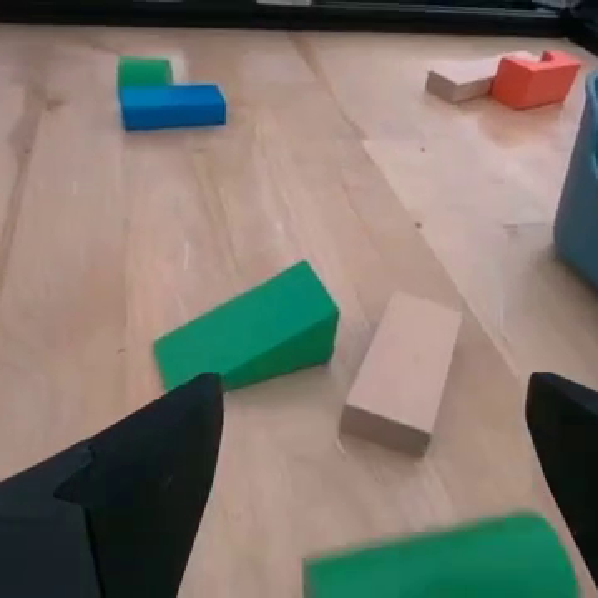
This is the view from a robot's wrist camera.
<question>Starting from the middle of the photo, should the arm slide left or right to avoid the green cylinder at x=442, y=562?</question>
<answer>Left</answer>
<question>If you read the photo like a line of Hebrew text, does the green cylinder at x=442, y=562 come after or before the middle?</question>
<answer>Before</answer>
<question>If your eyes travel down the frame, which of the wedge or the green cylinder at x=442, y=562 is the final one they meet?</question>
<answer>The green cylinder</answer>
